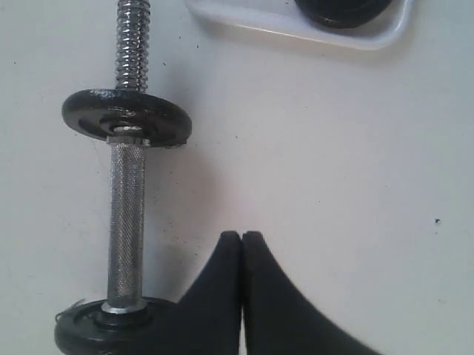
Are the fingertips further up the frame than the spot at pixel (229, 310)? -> Yes
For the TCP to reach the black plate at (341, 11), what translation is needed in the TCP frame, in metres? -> 0.084 m right, 0.081 m up, 0.223 m forward
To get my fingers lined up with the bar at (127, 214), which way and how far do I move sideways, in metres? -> 0.080 m left
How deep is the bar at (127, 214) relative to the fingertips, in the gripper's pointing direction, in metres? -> About 0.132 m
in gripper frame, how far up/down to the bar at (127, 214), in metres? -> 0.056 m down
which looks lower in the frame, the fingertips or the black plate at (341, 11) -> The fingertips
